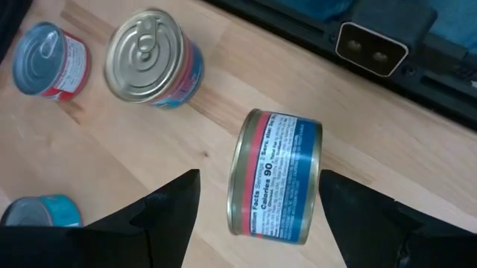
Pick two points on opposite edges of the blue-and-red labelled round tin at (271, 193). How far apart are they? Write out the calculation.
True span ≈ 6.9 cm
Edges: (265, 237), (284, 114)
Apparent span = √((284 − 265)² + (237 − 114)²) = 124 px
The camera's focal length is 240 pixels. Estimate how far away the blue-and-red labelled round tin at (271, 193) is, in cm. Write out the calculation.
Distance from the camera = focal length × true span / apparent span = 240 × 6.9 / 124 = 13.4 cm
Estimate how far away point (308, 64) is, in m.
0.203
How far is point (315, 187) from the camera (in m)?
0.120
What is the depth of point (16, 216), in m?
0.252
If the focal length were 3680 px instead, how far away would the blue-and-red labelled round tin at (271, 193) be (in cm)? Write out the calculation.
Distance from the camera = focal length × true span / apparent span = 3680 × 6.9 / 124 = 204.8 cm
